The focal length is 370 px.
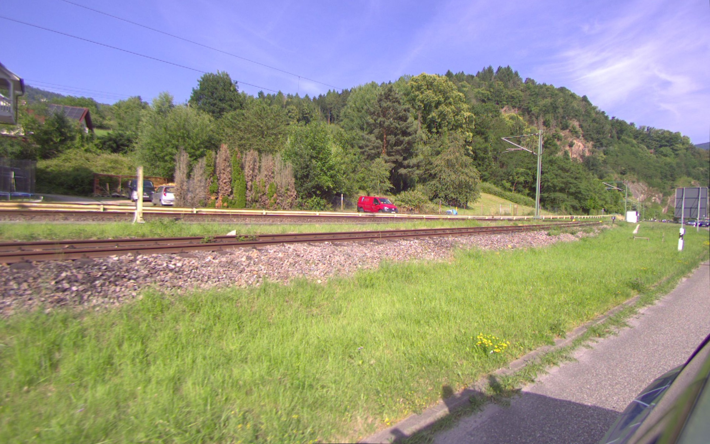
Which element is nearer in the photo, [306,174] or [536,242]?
[536,242]

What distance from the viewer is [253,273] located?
6.02 meters

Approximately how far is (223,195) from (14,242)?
1749 centimetres

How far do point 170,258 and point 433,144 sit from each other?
71.3m

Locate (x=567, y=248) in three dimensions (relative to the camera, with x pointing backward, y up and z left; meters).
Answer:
(-14.12, -1.12, -8.36)

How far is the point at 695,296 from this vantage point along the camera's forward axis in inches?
290

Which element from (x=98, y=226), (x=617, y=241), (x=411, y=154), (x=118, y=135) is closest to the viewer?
(x=98, y=226)

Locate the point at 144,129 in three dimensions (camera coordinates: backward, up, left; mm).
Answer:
(-41521, 9570, 23278)

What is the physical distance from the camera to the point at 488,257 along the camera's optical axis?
9.82m

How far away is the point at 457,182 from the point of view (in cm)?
5958

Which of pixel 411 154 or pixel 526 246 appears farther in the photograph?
pixel 411 154

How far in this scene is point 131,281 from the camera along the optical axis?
487 centimetres

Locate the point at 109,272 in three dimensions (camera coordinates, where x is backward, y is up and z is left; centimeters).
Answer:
(-497, -71, 325)

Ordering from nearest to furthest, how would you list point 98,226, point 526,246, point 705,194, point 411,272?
point 411,272 → point 98,226 → point 526,246 → point 705,194

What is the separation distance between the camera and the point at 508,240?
43.1 feet

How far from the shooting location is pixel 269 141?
4202 cm

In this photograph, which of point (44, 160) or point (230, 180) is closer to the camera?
point (230, 180)

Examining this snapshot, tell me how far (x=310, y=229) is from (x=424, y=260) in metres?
5.13

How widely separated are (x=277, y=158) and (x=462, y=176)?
40127 mm

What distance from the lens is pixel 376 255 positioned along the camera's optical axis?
8.20 meters

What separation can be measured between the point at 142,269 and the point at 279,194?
845 inches

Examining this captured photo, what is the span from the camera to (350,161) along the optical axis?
42129 millimetres

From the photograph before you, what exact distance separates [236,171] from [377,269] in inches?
749
